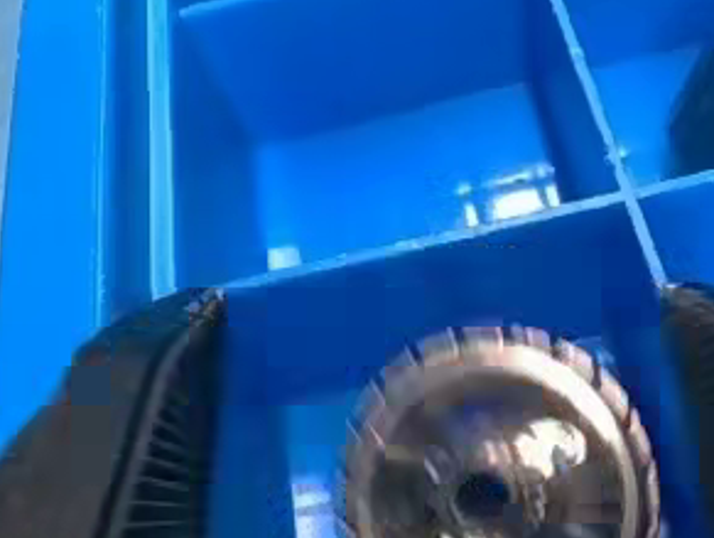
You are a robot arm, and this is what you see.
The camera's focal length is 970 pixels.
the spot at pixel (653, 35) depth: 16 centimeters
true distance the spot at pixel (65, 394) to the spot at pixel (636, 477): 7 centimeters
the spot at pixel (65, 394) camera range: 8 centimeters
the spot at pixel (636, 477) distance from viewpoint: 11 centimeters
